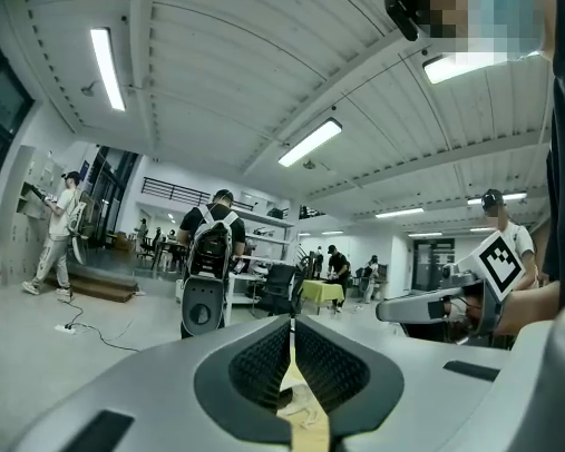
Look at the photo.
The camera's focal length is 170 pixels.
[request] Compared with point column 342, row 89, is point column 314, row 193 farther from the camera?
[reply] Yep
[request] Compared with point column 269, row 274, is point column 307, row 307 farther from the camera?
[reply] Yep
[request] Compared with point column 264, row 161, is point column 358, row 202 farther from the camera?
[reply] Yep
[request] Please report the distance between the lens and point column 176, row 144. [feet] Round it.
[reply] 10 feet or so.
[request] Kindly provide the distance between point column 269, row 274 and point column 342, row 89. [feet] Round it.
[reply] About 9 feet, straight-line.
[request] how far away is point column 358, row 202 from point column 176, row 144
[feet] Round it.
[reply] 15 feet or so.
